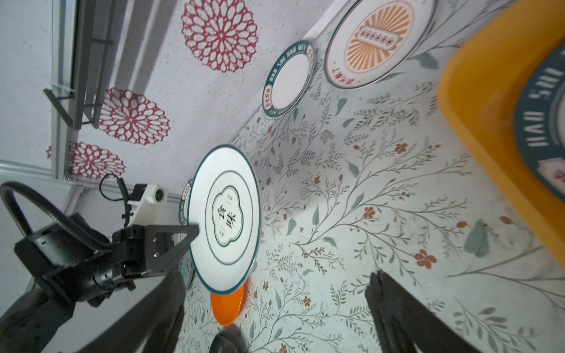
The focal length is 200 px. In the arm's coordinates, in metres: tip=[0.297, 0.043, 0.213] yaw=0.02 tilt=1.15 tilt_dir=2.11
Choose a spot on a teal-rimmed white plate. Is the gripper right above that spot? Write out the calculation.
Teal-rimmed white plate: at (224, 207)
Where the gripper would land: (416, 276)
Offset right in the picture ≈ -0.167 m
Offset up in the picture ≈ 0.080 m
Picture right, in the arm's axes = (cos(yaw), sin(yaw)) = (cos(0.02), sin(0.02)) = (1.000, 0.020)
Picture up, in the arm's axes = (-sin(yaw), cos(yaw)) = (-0.020, 1.000)
Move = offset right · picture right + offset up · picture up = -0.167 · (1.000, 0.020) + 0.080 · (-0.020, 1.000) = (-0.169, 0.077) m
Target = tip + move = (0.297, 0.043) + (-0.169, 0.077) = (0.128, 0.120) m
Distance to move = √((-0.169)² + 0.077²) = 0.186 m
Lined up (within 0.02 m)? 0.186 ≥ 0.02, so no
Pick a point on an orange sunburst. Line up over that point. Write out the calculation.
Orange sunburst: at (391, 17)
Where the gripper would land: (416, 276)
Offset right in the picture ≈ 0.064 m, after correcting for the viewing angle (in raw pixels, the point is left of the landing spot)
Offset up in the picture ≈ 0.346 m
Picture right, in the arm's axes = (cos(yaw), sin(yaw)) = (cos(0.02), sin(0.02)) = (1.000, 0.020)
Picture up, in the arm's axes = (-sin(yaw), cos(yaw)) = (-0.020, 1.000)
Move = offset right · picture right + offset up · picture up = 0.064 · (1.000, 0.020) + 0.346 · (-0.020, 1.000) = (0.057, 0.347) m
Target = tip + move = (0.297, 0.043) + (0.057, 0.347) = (0.354, 0.390) m
Distance to move = √(0.057² + 0.347²) = 0.352 m
Lined up before the move (within 0.02 m)? 0.352 ≥ 0.02, so no
